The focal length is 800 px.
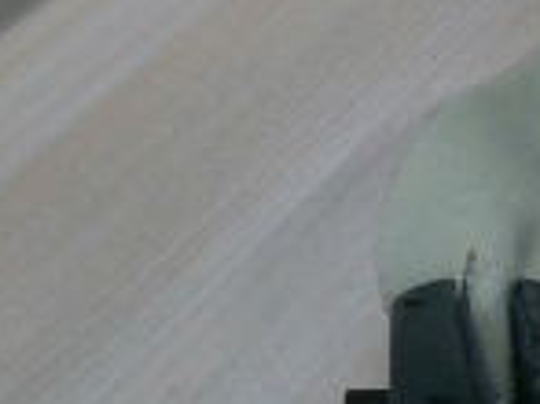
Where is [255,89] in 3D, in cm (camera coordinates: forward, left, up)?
(19.2, 0.2, 2.5)

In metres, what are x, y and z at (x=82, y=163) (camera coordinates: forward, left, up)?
(0.188, 0.040, 0.008)

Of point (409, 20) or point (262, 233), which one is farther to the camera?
point (409, 20)

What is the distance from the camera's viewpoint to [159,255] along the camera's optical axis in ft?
0.574

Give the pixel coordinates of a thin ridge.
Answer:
(490, 332)

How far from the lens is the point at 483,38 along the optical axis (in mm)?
192

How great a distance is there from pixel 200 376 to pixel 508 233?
7.1cm

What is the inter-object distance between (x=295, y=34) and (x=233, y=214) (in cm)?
4.9

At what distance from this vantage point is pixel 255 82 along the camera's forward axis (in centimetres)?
19.3

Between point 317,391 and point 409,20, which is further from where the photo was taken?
point 409,20

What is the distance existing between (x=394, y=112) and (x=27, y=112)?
0.083 m

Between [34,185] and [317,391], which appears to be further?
[34,185]

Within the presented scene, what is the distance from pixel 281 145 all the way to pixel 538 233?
2.79 inches

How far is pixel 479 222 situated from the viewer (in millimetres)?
123

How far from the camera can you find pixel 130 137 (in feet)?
0.621

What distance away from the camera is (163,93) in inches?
7.63

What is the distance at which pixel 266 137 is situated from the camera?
18.5 cm

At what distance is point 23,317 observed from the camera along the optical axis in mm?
172
